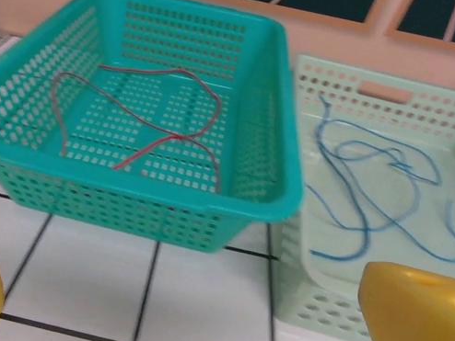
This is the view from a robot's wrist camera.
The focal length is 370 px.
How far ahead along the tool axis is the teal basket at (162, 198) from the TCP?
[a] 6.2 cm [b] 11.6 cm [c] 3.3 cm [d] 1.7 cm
[b] 11.6 cm
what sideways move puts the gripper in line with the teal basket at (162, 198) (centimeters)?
left 1.0 cm
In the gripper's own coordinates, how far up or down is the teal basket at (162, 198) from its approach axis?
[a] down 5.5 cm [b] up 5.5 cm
[a] down 5.5 cm
